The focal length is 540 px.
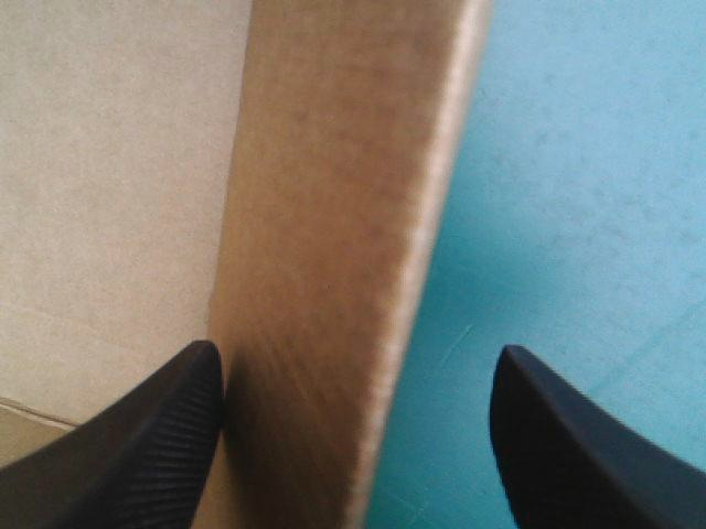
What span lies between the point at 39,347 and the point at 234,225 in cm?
9.6

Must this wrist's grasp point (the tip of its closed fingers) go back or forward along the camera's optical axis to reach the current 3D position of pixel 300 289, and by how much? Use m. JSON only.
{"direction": "back", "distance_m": 0.021}

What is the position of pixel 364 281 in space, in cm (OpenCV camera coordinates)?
(0.2, 0.6, 8.1)

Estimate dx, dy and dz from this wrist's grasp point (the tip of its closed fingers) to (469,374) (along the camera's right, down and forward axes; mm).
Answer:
(36, 11, 50)

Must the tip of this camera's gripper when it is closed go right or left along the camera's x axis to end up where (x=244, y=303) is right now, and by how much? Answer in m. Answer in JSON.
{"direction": "left", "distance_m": 0.028}

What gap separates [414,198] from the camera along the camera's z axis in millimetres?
74

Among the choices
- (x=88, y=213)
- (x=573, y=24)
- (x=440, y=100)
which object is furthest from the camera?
(x=88, y=213)

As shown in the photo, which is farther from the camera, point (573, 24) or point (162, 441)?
point (573, 24)

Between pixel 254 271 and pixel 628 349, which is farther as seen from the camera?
pixel 628 349

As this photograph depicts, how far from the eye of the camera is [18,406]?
0.20m

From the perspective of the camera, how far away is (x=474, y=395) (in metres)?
0.17

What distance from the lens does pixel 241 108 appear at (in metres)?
0.16

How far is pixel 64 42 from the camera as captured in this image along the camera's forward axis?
17.3 cm

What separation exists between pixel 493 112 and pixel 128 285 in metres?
0.13

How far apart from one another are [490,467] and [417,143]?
0.14 m

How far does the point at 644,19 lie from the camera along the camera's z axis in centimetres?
15.0

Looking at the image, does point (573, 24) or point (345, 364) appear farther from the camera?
point (573, 24)

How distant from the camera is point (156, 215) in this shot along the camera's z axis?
7.04 inches

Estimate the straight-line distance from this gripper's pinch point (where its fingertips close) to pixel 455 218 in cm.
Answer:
6.5

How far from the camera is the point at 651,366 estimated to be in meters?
0.16

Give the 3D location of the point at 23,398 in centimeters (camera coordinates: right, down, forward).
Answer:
(-11.8, 5.7, 19.7)

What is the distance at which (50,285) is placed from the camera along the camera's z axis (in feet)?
0.62

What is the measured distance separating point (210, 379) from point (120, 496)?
0.04 meters

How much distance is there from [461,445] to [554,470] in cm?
9.2

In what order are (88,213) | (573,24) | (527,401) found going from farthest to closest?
(88,213), (573,24), (527,401)

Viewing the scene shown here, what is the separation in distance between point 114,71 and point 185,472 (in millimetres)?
128

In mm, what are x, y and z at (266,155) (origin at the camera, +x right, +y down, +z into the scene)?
(-20, -20, 129)
